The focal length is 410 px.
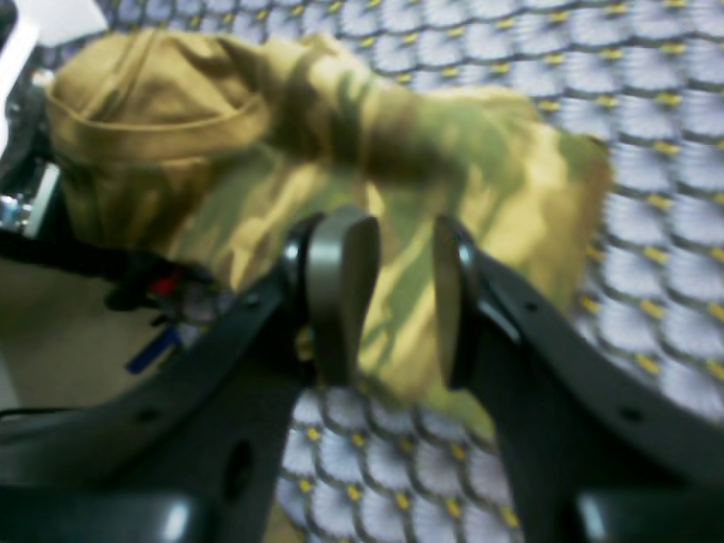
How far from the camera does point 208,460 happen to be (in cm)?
6.2

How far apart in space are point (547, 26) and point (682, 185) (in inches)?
4.51

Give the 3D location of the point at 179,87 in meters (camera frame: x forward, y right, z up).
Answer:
(0.215, -0.091, 0.092)

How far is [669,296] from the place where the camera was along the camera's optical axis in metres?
0.187

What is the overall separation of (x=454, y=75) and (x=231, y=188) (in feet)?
0.475

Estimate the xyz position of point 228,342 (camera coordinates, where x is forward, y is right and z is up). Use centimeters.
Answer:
(7.6, -2.4, -1.3)

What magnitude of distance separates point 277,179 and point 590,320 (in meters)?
0.178

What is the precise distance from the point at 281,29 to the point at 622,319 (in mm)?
280

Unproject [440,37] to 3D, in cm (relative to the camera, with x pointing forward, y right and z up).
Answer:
(24.7, 4.8, 14.2)

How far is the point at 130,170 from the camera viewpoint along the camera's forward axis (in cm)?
22.4

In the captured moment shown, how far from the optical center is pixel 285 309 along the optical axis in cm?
8.9

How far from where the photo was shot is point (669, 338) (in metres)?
0.184

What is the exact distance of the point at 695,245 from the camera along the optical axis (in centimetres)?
18.6

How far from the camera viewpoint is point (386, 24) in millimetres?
261

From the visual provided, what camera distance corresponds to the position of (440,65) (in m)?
0.245

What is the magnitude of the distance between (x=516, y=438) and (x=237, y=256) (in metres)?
0.185

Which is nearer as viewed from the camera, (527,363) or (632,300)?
(527,363)

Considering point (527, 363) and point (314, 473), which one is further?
point (314, 473)

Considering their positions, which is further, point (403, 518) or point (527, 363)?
point (403, 518)

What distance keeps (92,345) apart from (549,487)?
1523 mm

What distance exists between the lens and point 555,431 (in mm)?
63
